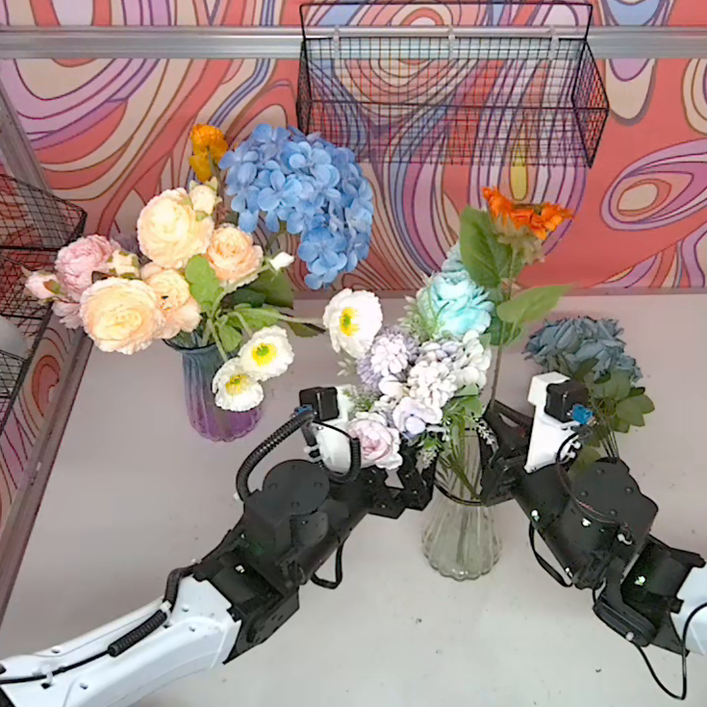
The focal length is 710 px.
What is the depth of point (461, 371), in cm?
69.9
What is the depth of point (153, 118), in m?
1.027
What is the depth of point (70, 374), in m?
1.184
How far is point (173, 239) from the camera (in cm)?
69.8
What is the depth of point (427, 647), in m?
0.859
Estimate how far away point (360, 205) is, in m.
0.762
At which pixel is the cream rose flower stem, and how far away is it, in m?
(174, 228), 0.695 m
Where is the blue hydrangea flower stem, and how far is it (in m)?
(306, 187), 0.718 m
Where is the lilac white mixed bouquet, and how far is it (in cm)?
(416, 382), 63.9 cm
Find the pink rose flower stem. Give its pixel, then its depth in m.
(75, 261), 0.707 m
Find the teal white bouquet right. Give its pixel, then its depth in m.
(594, 353), 1.014 m
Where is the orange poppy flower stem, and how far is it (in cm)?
(207, 142), 81.2 cm
